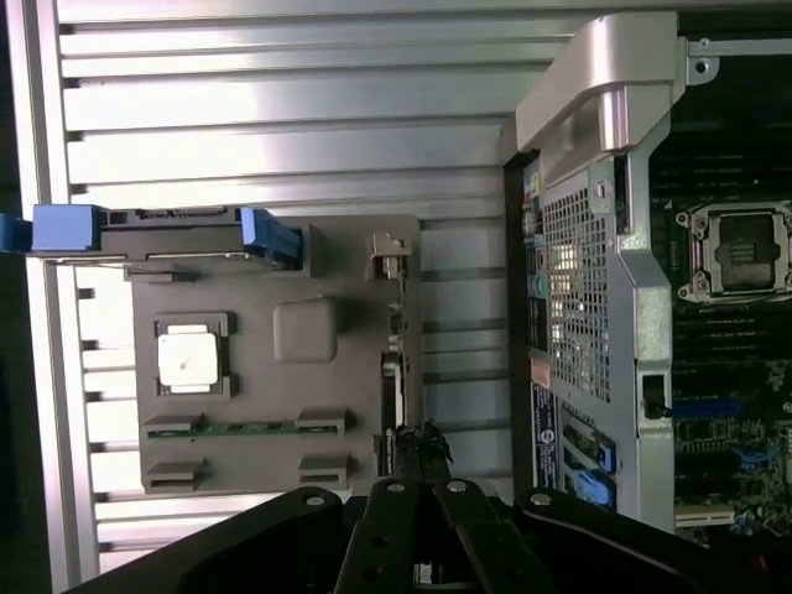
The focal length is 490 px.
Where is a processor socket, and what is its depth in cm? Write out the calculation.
Pixel: (738, 240)
Endpoints: (733, 204), (733, 302)
Size in pixels = 302 - 204 = 98 px
Physical size ≈ 7.3 cm
Distance from the camera = focal length * physical size / size in pixels = 490 * 7.3 / 98 = 36.5 cm
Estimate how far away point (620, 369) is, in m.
0.227
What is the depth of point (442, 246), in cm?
37.9
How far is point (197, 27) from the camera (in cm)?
36.7
